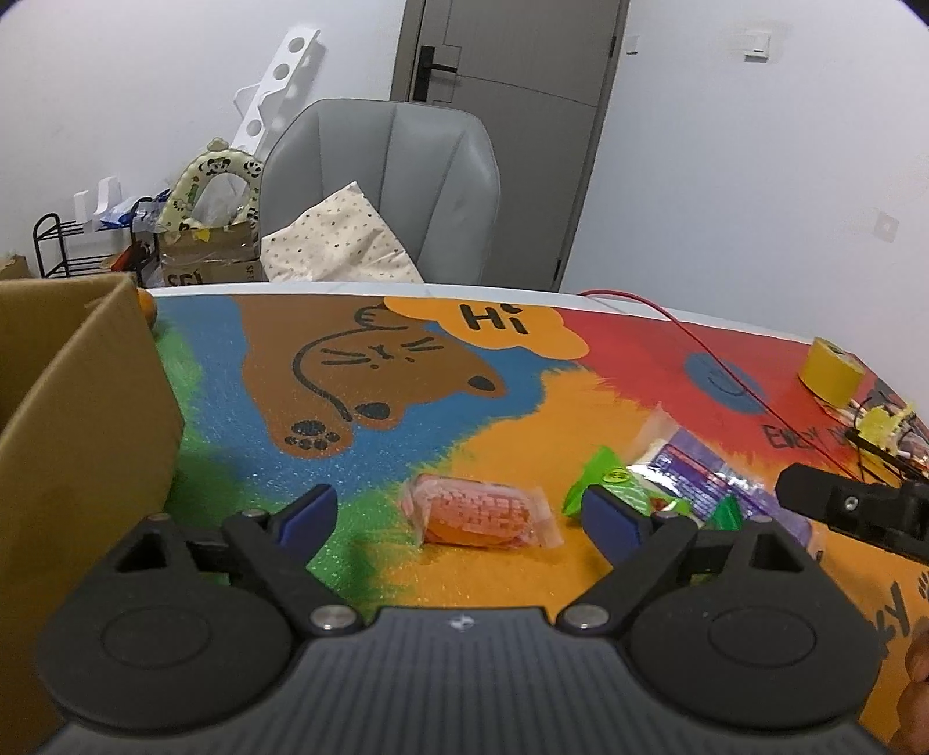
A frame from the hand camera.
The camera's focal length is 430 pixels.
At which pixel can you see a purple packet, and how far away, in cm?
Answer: [697, 471], 19.7cm
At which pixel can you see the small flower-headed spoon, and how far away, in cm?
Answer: I don't see a small flower-headed spoon.
